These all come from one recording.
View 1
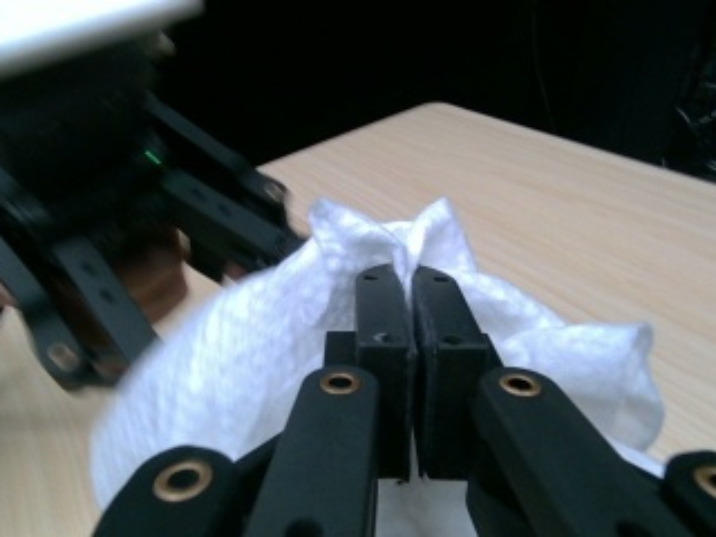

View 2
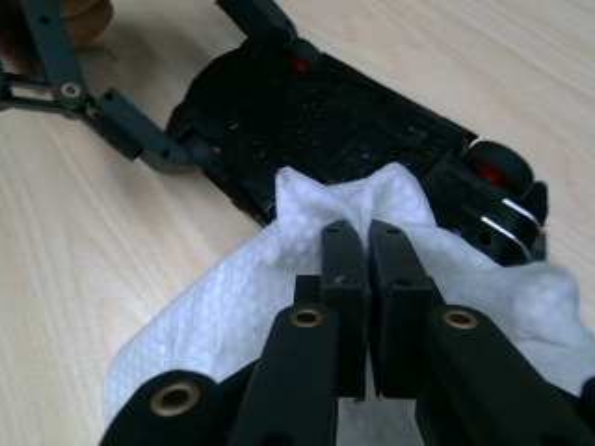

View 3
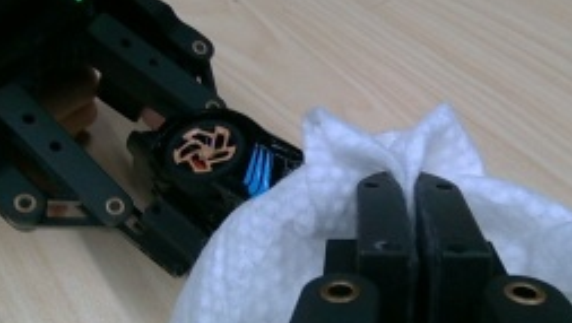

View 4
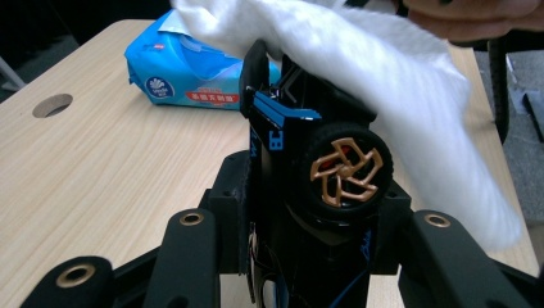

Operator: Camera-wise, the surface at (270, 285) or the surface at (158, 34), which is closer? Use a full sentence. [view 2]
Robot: Of the surface at (158, 34) and the surface at (270, 285), the one nearer the lens is the surface at (270, 285).
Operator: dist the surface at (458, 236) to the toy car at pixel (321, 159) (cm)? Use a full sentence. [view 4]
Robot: distance from the surface at (458, 236) to the toy car at pixel (321, 159) is roughly 3.6 cm
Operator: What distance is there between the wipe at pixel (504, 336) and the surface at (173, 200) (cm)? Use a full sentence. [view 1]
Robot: The 3D distance between the wipe at pixel (504, 336) and the surface at (173, 200) comes to 11.1 cm.
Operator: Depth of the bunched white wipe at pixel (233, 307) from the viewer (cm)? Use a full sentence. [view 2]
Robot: The bunched white wipe at pixel (233, 307) has a depth from the camera of 9.7 cm.
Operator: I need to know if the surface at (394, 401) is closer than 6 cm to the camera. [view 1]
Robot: no
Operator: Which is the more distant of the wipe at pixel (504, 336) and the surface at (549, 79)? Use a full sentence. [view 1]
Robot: Between the wipe at pixel (504, 336) and the surface at (549, 79), the greater distance from the camera belongs to the surface at (549, 79).
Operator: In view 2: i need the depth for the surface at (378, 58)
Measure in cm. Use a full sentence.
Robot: The range from the camera to the surface at (378, 58) is 20.7 cm.
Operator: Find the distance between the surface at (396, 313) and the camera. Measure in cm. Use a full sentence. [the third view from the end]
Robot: Seen from the camera, the surface at (396, 313) lies at a depth of 6.9 cm.
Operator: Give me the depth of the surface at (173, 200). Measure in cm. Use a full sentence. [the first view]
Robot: In camera coordinates, the surface at (173, 200) has a depth of 15.7 cm.
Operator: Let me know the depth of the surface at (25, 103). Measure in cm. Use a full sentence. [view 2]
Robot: The surface at (25, 103) appears at a camera distance of 14.3 cm.
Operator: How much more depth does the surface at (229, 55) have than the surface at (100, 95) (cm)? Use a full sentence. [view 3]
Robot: Subtracting the depth of the surface at (100, 95) from that of the surface at (229, 55) gives 7.3 cm.
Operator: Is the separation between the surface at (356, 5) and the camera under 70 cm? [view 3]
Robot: yes
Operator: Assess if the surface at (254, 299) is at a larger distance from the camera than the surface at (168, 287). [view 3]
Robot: no
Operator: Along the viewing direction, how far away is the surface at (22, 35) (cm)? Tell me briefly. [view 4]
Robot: The depth of the surface at (22, 35) is 175.0 cm.
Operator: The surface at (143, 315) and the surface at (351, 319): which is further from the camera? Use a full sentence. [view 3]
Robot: Of the surface at (143, 315) and the surface at (351, 319), the one with the larger depth is the surface at (143, 315).
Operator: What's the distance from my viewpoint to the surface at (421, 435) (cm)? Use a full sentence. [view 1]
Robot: The surface at (421, 435) appears at a camera distance of 7.7 cm.
